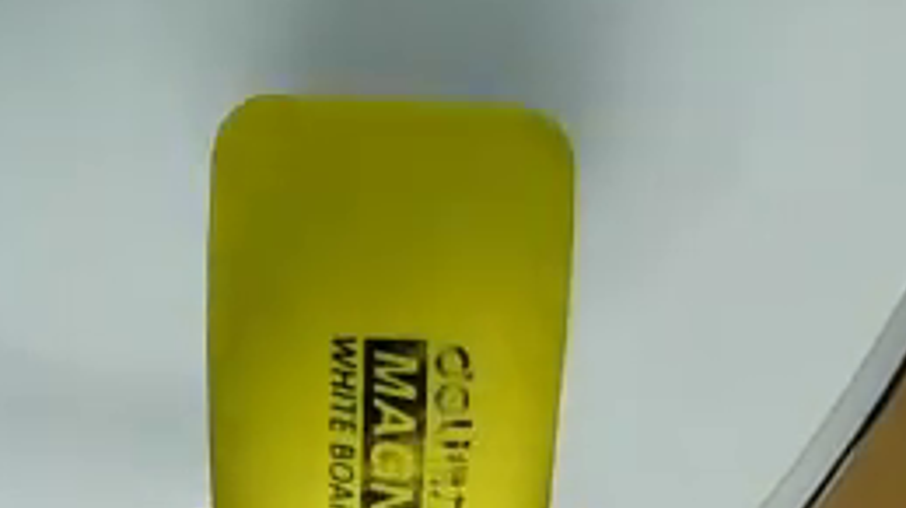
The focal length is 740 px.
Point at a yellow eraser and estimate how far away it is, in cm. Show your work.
Position in the image: (393, 236)
Edge pixels: (213, 437), (556, 445)
Apparent size = √((556 - 213)² + (445 - 437)²) = 343 px
Actual size ≈ 4.4 cm
Depth = focal length · actual size / apparent size = 740 · 4.4 / 343 = 9.5 cm
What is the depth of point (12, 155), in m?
0.221
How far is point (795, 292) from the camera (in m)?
0.226
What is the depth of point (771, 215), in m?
0.225
